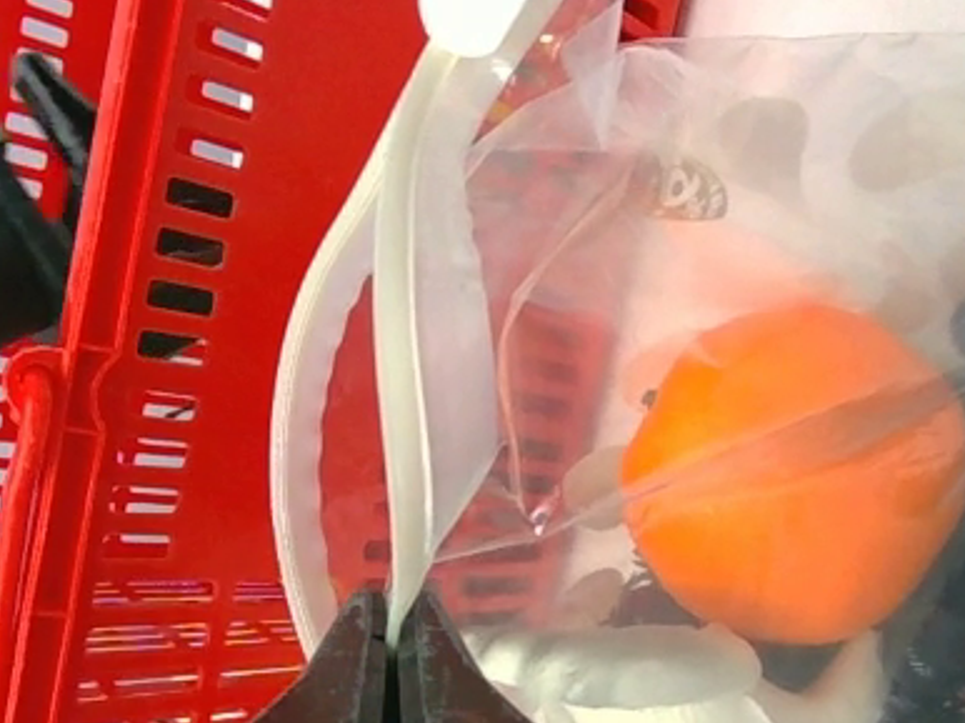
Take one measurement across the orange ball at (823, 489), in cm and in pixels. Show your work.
True size: about 6.7 cm
Endpoints: (657, 392), (934, 554)
Size in the image = sqrt((934 - 657)^2 + (554 - 392)^2) = 321 px
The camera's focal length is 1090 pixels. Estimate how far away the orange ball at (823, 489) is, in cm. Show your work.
Distance from the camera = focal length * true size / size in the image = 1090 * 6.7 / 321 = 22.8 cm
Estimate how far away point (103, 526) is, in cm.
30.4
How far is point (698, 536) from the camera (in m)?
0.223
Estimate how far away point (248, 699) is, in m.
0.362
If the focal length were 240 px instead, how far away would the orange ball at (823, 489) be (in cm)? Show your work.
Distance from the camera = focal length * true size / size in the image = 240 * 6.7 / 321 = 5.0 cm
